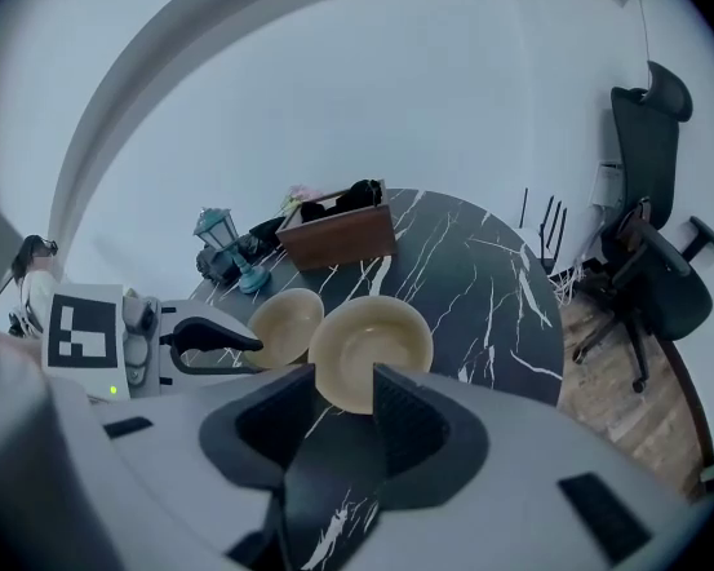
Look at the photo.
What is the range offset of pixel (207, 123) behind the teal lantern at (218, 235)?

~10.5 cm

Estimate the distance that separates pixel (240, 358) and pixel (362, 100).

~68.1 cm

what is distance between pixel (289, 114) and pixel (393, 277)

~55.4 cm

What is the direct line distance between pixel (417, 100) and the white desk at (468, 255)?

white desk not visible

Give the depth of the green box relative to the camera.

not in view

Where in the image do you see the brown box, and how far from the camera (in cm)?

(332, 229), 30.1 cm

